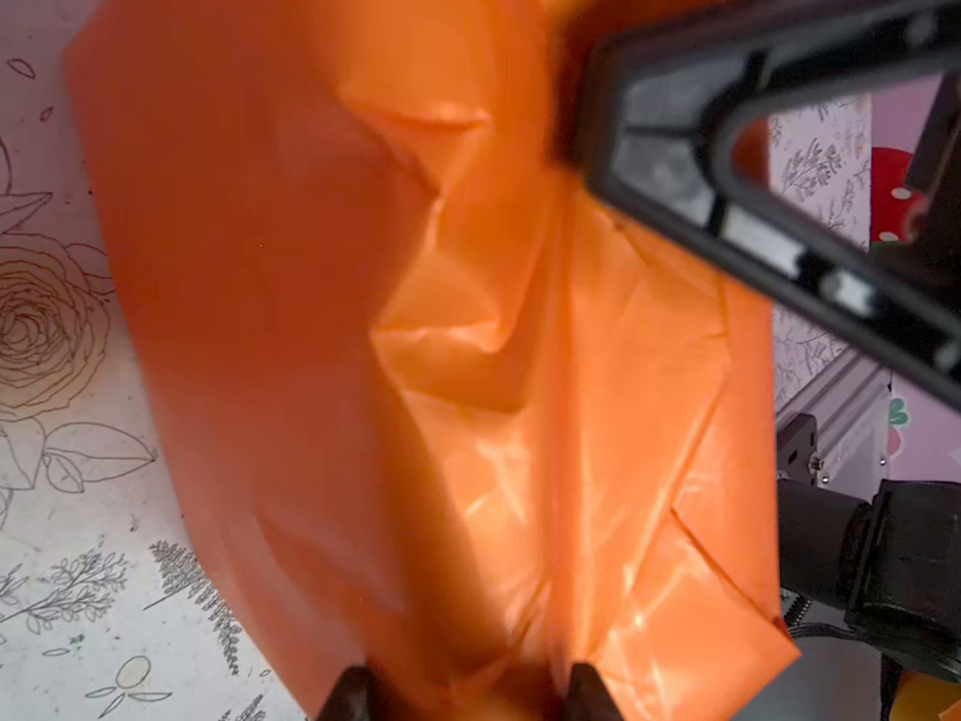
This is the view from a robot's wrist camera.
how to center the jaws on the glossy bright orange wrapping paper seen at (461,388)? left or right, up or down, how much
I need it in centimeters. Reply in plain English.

Approximately 0.2 cm left and 4.9 cm up.

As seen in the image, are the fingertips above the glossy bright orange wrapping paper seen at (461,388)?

No.

